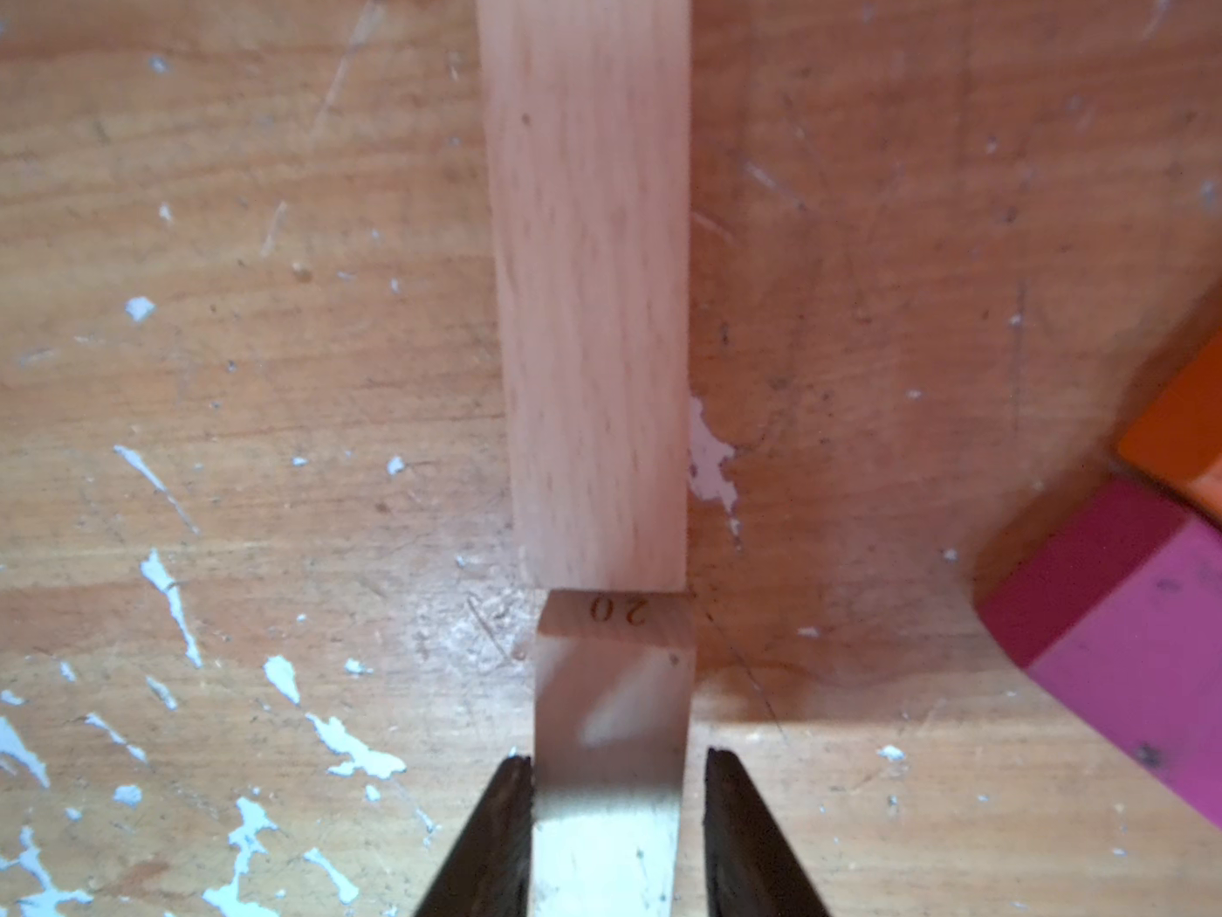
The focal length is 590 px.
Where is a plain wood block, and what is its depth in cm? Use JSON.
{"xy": [613, 642], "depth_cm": 7.9}
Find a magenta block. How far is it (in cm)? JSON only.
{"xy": [1194, 664], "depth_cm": 8.1}
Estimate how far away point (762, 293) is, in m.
0.09
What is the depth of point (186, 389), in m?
0.10
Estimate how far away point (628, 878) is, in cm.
9.0
